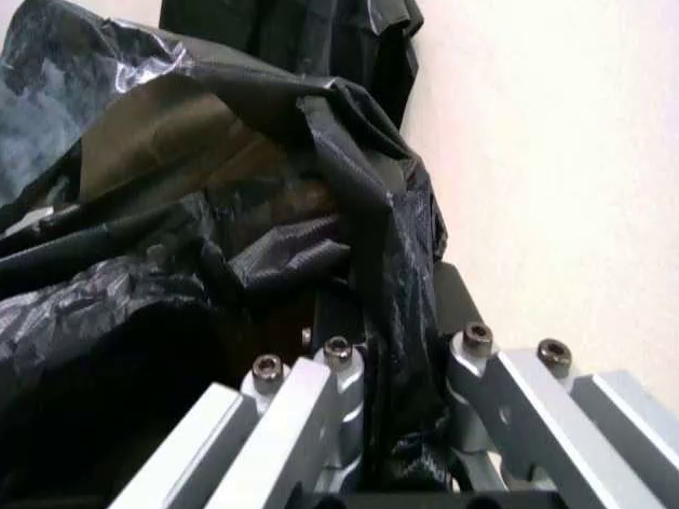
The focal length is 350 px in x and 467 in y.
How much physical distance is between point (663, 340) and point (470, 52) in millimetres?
294

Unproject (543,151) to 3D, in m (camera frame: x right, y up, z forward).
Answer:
(0.210, 0.079, 0.361)

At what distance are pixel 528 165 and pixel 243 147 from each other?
1.112 ft

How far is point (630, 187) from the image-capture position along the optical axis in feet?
1.125

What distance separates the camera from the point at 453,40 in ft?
1.217

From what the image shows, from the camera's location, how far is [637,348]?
14.24 inches

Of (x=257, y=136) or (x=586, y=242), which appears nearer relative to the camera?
(x=257, y=136)

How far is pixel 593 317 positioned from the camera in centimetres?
37.0

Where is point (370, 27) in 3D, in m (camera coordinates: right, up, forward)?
(0.030, 0.162, 0.334)

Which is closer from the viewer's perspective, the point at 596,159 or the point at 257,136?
the point at 257,136

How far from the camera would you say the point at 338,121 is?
0.350 ft

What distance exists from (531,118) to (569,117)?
34 mm

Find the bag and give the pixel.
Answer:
[399, 321]

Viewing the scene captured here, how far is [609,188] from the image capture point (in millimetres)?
348

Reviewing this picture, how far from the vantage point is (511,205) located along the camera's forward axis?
1.241 ft

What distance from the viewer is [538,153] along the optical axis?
0.363 meters
